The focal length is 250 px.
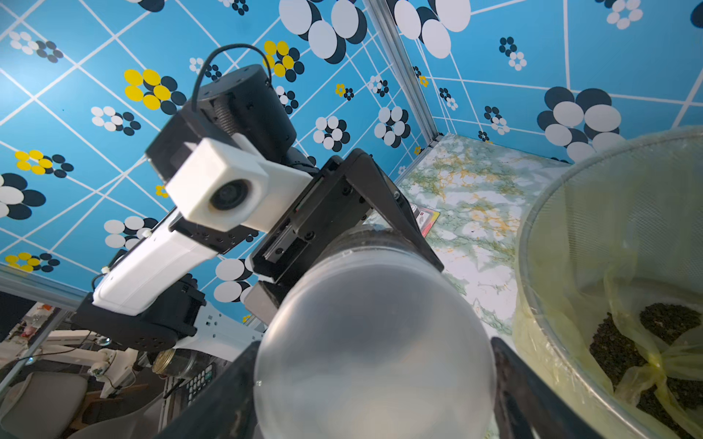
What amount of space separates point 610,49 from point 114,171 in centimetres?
98.8

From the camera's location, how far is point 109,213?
1.936 ft

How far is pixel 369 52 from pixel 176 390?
3.896 feet

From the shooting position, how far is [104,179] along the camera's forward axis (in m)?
0.562

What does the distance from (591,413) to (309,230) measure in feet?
0.762

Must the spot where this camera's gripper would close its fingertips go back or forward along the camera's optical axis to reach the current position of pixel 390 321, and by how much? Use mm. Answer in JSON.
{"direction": "back", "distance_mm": 18}

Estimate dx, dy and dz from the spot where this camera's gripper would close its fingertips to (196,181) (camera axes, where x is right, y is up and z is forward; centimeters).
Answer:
(-7.4, 6.4, 1.2)

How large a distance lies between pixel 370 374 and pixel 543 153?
70.9 cm

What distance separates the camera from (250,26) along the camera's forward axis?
57.4 centimetres

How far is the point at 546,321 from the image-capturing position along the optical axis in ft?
0.683

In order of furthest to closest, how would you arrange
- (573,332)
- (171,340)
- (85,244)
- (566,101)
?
(85,244)
(566,101)
(171,340)
(573,332)

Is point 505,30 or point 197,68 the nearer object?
point 505,30

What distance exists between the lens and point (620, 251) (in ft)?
1.116

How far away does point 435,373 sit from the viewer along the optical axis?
77 mm

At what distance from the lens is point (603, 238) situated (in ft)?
1.065

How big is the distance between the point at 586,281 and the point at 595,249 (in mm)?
73

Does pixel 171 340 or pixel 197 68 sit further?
pixel 197 68

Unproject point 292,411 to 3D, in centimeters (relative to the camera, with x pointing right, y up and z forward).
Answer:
(-2.3, -5.8, 7.7)

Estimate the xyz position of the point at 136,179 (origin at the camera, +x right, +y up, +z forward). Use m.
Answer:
(-0.550, 0.080, 0.587)

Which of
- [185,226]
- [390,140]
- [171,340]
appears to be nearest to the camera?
[185,226]

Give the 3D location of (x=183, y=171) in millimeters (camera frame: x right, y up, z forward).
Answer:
(-81, 18, 109)

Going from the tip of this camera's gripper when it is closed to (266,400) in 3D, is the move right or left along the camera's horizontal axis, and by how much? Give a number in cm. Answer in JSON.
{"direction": "left", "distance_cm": 3.2}

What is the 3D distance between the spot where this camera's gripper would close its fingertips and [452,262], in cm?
52.8

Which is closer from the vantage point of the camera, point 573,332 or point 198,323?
point 573,332

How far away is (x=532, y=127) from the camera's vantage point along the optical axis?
575 mm

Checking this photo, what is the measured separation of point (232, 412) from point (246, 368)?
0.010m

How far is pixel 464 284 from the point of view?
1.758 ft
